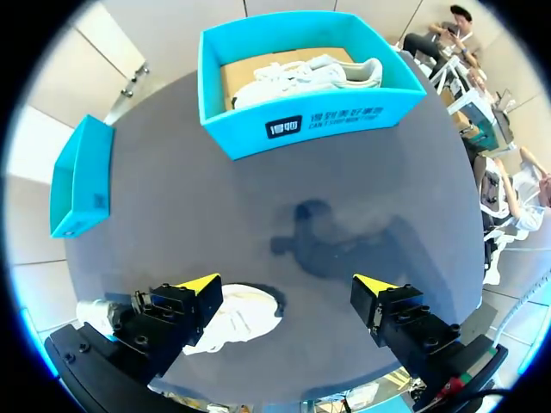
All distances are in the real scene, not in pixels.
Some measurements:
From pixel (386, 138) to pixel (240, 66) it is 0.395 m.
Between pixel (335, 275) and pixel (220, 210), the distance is 0.246 m.
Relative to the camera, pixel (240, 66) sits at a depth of 0.340 m.
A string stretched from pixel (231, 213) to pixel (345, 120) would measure 0.266 m.
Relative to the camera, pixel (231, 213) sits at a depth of 0.323 m.
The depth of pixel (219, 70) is 0.325 m.
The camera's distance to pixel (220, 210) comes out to 0.324 m.
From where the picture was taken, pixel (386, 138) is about 0.332 m away.
